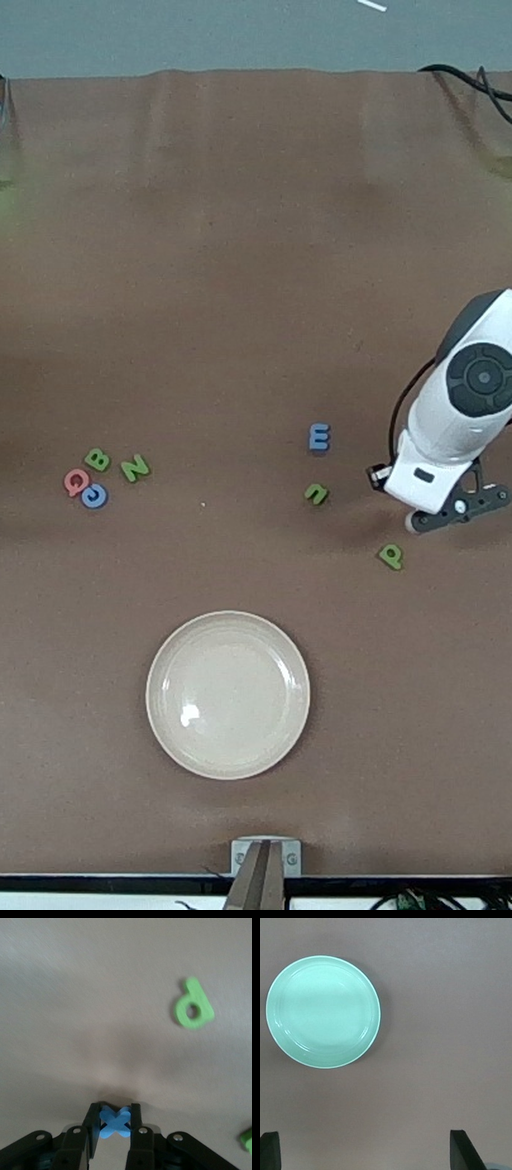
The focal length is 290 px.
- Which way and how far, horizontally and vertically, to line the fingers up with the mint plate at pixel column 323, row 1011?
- left 3.8 inches / up 2.1 inches
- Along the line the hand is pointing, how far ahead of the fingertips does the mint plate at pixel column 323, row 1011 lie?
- 14.5 inches
